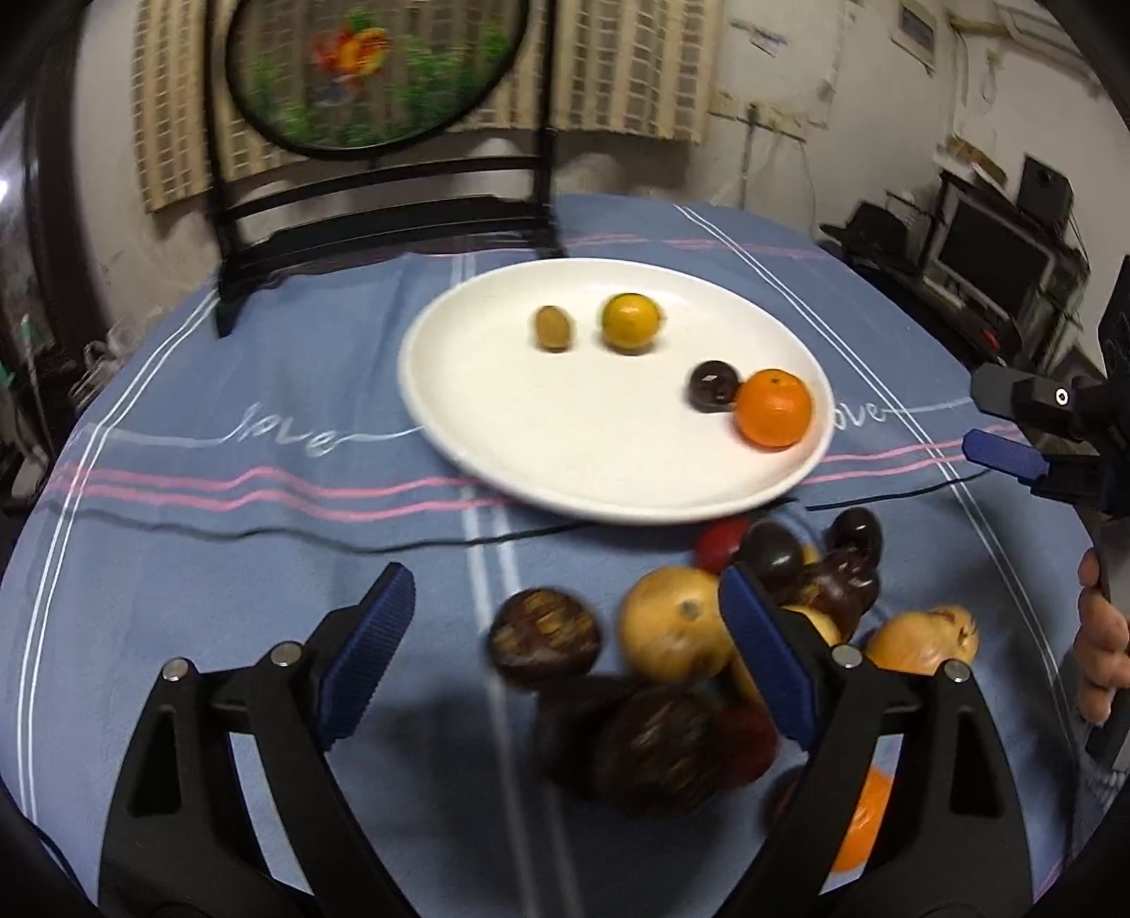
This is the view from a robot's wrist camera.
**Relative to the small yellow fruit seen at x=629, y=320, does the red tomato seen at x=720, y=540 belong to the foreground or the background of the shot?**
the foreground

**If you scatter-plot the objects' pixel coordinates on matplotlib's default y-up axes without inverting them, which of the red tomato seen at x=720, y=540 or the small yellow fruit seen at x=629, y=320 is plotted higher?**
the red tomato

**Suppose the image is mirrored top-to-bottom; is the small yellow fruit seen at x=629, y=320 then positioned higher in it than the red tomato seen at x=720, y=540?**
no

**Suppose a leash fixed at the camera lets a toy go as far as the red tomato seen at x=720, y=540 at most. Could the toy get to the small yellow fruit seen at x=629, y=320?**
no

